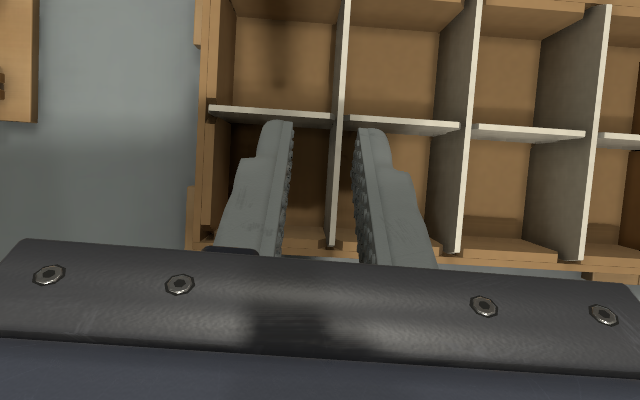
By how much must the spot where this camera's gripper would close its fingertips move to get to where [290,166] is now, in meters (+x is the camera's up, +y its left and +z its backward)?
(-0.008, 0.011, 0.019)

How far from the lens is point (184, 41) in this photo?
0.894 ft

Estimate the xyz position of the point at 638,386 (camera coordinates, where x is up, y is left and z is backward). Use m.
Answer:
(-0.027, -0.046, -0.063)

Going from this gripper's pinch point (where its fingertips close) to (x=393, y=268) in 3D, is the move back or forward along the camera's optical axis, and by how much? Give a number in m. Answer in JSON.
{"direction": "back", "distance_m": 0.084}

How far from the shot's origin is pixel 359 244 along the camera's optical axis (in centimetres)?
12.8

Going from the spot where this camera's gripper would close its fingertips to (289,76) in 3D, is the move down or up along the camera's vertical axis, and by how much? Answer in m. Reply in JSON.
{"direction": "up", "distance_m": 0.058}

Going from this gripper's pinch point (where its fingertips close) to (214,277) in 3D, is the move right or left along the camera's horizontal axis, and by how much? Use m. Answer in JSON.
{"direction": "left", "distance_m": 0.019}

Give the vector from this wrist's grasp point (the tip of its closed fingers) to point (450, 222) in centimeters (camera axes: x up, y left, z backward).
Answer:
(-3.1, -6.8, -6.9)

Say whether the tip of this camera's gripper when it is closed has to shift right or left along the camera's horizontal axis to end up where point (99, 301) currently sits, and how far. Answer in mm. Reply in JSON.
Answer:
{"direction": "left", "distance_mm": 35}

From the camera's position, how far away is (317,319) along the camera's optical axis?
0.222 ft

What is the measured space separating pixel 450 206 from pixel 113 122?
0.21 meters

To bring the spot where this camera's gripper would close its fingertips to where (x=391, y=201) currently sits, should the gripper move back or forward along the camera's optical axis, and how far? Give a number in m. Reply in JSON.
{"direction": "back", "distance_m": 0.044}

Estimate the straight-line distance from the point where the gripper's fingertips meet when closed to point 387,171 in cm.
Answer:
3.8

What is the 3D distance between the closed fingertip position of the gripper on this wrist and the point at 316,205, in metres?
0.12

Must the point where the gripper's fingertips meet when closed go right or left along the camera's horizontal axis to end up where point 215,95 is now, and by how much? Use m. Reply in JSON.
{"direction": "left", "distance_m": 0.055}

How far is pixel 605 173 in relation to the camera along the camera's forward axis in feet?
0.93

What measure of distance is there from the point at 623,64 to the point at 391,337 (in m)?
0.30

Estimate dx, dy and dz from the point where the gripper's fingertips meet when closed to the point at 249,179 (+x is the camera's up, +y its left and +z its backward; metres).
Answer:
(-0.014, 0.021, 0.042)

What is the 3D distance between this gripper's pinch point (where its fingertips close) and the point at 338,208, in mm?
120

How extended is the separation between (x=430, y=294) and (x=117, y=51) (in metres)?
0.27
